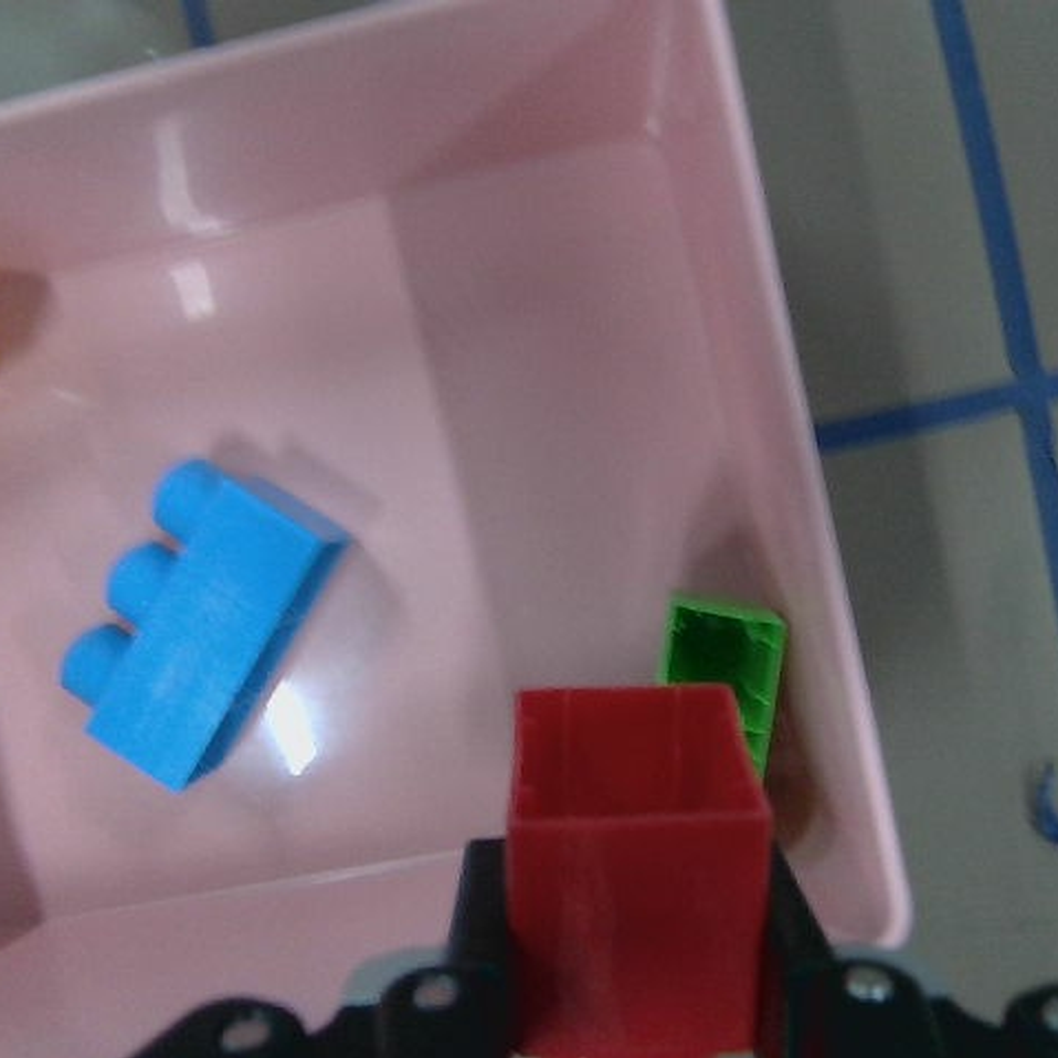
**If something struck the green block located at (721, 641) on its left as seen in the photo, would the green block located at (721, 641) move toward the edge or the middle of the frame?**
The edge

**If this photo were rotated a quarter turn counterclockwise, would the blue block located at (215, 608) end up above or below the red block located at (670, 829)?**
Below

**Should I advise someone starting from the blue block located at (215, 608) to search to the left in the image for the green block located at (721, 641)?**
No

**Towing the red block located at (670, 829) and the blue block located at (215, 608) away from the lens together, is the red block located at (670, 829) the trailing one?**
Yes

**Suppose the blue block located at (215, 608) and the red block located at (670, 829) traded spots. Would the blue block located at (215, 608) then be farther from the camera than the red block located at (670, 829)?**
No

